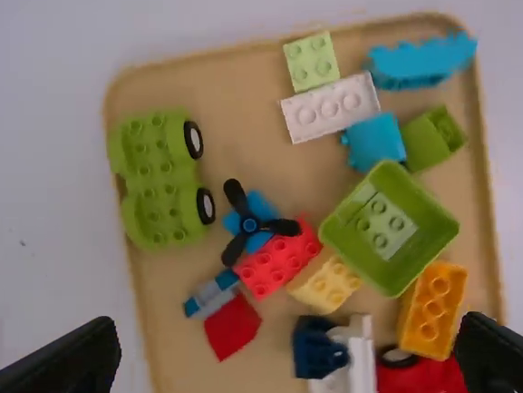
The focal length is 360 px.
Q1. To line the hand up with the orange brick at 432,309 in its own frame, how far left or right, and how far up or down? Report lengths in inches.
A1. 4.0 in right; 3.9 in down.

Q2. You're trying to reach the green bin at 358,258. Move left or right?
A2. Right.

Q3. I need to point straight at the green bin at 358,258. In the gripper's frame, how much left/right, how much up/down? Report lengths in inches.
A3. 1.8 in right; 2.3 in down.

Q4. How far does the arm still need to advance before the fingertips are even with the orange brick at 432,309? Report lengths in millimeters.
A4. 118 mm.

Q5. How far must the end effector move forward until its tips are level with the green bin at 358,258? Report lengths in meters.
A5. 0.122 m.

